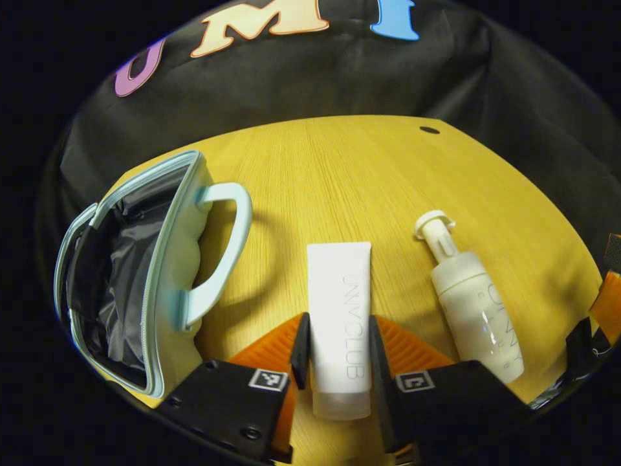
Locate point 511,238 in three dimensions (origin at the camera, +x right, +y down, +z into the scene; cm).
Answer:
(24.2, 0.6, 16.3)

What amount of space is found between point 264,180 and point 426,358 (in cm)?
29.5

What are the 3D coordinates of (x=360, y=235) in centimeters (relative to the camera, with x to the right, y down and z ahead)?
(4.9, 0.2, 19.9)

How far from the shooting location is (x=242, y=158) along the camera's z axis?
1.165ft

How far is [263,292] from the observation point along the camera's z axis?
0.550 feet

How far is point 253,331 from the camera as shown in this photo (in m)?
0.143

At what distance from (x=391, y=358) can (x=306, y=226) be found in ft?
0.533

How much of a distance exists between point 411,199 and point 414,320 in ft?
0.537

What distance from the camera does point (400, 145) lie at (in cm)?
33.1

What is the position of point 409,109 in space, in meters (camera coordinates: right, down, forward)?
(0.289, -0.445, 0.484)

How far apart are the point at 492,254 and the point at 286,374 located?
226mm

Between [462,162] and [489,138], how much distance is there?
455 millimetres

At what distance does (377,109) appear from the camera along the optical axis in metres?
0.488

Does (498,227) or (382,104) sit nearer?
(498,227)

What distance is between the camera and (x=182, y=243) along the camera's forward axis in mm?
148

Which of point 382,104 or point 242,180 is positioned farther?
point 382,104

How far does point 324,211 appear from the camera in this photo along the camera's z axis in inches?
8.99

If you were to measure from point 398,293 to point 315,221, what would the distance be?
11.7 cm

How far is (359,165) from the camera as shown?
29.0 centimetres

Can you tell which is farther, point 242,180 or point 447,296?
point 242,180

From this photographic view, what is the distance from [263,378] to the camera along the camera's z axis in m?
0.061

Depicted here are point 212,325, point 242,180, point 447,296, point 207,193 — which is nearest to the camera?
point 447,296

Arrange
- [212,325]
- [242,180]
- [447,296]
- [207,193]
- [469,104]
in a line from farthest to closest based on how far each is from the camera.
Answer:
1. [469,104]
2. [242,180]
3. [207,193]
4. [212,325]
5. [447,296]
